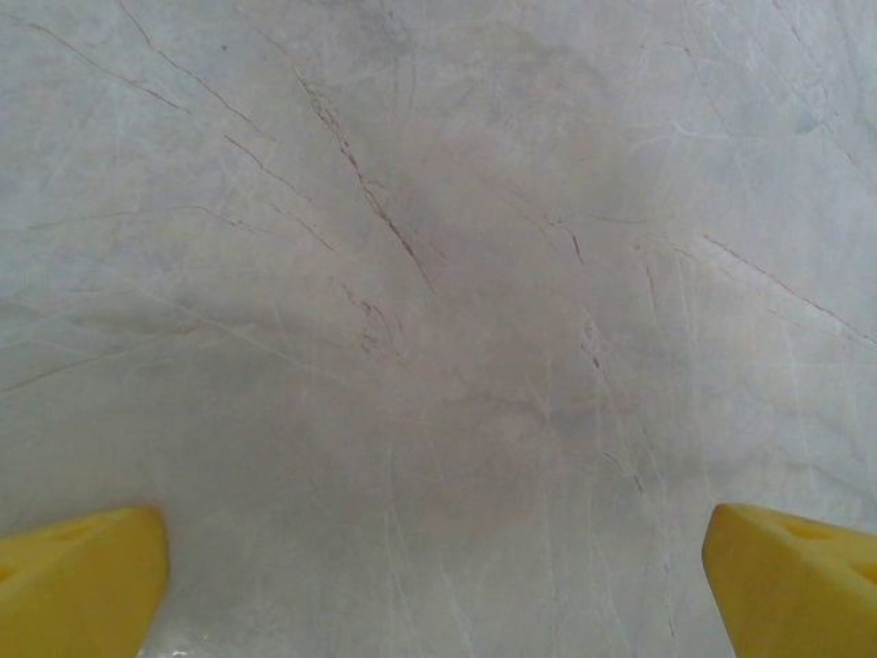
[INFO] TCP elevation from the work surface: 0.7 inches
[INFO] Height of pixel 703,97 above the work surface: 0.0 inches
